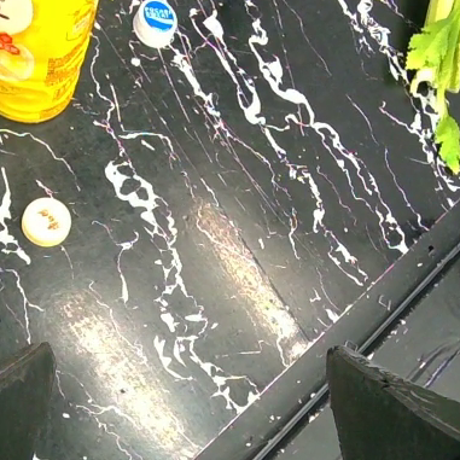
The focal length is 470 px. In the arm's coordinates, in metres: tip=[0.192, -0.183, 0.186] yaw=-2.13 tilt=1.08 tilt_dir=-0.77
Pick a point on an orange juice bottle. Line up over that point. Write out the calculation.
Orange juice bottle: pixel (25, 44)
Going straight down, the gripper lands at: (87, 362)
Gap right in the picture ≈ -0.055 m
Gap up in the picture ≈ 0.153 m
Picture right, in the arm's axes = (cos(yaw), sin(yaw)) = (cos(-2.13), sin(-2.13)) = (-0.531, -0.848)
Picture up, in the arm's axes = (-sin(yaw), cos(yaw)) = (0.848, -0.531)
Move = gap right × picture right + gap up × picture up = -0.055 × (-0.531, -0.848) + 0.153 × (0.848, -0.531) = (0.159, -0.035) m
Target = tip + move = (0.192, -0.183) + (0.159, -0.035) = (0.351, -0.218) m
Distance to move = √(0.159² + (-0.035)²) = 0.163 m
Lined up before moving (within 0.02 m)? 0.163 ≥ 0.02, so no
